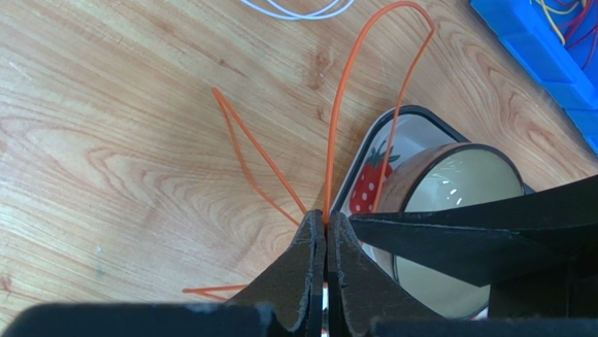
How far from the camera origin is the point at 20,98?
0.234 meters

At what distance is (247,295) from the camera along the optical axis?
0.081 metres

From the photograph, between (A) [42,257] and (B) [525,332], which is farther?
(A) [42,257]

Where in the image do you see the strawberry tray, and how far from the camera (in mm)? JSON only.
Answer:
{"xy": [375, 161], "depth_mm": 331}

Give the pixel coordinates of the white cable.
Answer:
[292, 15]

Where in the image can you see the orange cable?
(334, 132)

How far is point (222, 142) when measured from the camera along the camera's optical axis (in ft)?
0.935

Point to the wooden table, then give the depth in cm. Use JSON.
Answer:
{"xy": [38, 122], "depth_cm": 23.9}

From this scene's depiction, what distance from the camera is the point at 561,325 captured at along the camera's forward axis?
0.031 m

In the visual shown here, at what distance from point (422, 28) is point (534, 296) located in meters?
0.233

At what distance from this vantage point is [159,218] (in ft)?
0.901

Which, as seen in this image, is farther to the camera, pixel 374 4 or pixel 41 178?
pixel 374 4

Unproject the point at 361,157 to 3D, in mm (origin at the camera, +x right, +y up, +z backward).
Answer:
(45, 8, -316)

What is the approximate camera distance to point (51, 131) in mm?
243

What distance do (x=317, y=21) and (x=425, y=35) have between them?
9.8 cm

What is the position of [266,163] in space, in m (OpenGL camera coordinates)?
(-0.021, 0.004, -0.300)

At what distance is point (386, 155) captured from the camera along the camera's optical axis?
335mm

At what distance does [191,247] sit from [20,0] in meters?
0.162

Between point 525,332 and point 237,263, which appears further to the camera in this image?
point 237,263

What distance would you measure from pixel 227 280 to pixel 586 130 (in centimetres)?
36.7

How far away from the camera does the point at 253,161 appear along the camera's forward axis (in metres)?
0.296
